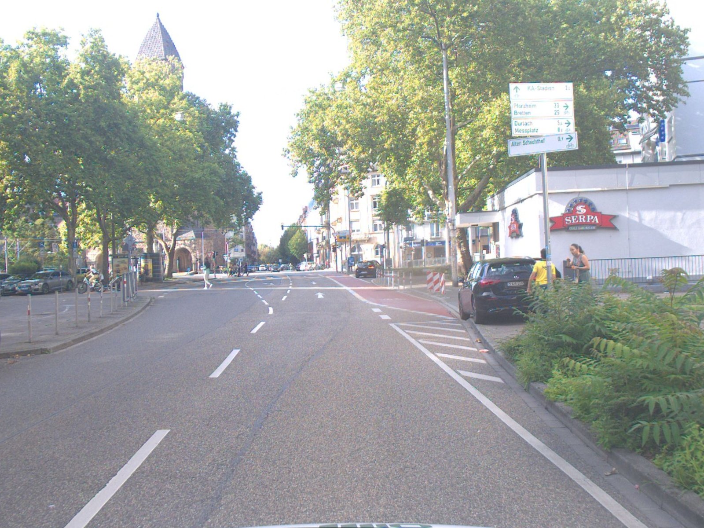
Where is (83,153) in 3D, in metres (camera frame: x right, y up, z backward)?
(-17.63, 6.90, -46.25)

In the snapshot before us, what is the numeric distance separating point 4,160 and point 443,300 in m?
32.2

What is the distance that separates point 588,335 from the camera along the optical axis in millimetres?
8540

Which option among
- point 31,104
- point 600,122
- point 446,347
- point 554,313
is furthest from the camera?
point 31,104

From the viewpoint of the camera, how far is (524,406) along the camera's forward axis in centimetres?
745

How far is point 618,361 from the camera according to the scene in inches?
226

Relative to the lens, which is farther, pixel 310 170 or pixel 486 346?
pixel 310 170

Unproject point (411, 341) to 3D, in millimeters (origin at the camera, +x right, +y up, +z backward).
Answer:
(1091, -1371, -13160)

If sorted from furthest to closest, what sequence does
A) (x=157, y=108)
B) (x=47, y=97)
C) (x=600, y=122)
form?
(x=157, y=108) > (x=47, y=97) > (x=600, y=122)

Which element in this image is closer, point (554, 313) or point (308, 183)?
point (554, 313)

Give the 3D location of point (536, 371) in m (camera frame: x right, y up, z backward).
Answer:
(2.18, -1.22, -8.49)

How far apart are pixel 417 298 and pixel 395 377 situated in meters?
18.6

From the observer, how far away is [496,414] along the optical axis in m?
7.11

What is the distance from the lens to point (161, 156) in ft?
181

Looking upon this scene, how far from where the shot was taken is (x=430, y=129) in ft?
108

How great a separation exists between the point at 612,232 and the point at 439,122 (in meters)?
14.5

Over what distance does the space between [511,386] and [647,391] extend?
3364 mm

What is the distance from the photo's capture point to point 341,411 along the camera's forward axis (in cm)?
728

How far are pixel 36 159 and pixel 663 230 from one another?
34.8 meters

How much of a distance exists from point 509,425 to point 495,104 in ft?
86.4

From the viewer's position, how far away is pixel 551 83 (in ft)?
35.1

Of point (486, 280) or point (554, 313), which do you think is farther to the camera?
point (486, 280)

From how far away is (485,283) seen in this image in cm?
1560
